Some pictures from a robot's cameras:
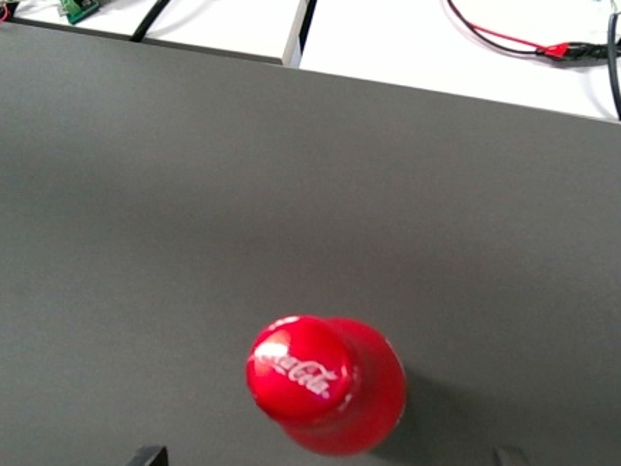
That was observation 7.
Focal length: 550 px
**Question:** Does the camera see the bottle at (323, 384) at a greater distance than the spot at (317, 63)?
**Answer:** no

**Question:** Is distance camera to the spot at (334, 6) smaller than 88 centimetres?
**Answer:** yes

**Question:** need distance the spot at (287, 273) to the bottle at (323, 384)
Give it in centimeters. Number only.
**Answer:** 20.4

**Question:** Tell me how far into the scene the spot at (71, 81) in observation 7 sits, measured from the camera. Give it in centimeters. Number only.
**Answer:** 40.7

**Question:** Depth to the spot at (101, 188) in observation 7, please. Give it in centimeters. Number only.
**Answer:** 37.6

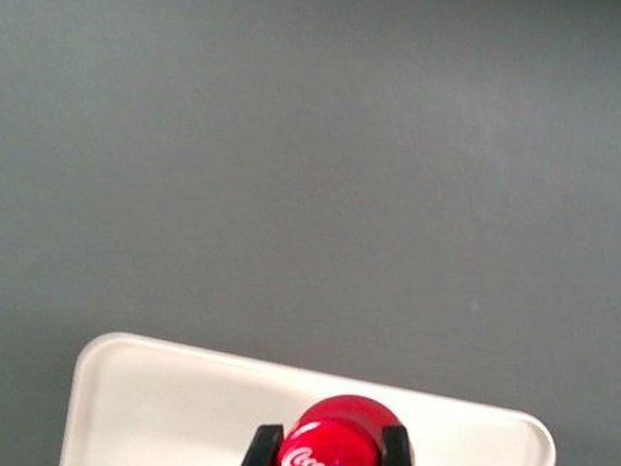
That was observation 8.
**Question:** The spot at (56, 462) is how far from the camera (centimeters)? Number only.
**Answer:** 44.2

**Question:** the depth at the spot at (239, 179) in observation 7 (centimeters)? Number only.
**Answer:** 36.3

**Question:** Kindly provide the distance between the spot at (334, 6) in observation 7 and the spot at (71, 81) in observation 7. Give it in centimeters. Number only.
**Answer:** 19.4

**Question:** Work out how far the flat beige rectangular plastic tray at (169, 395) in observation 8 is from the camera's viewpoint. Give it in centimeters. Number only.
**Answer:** 43.3

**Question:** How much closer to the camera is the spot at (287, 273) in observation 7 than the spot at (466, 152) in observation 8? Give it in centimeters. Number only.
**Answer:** 8.2

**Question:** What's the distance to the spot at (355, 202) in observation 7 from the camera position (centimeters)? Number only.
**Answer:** 34.6

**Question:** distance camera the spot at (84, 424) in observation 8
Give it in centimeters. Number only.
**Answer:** 43.7

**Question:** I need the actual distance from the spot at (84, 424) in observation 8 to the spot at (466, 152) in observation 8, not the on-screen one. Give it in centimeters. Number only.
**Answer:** 36.7

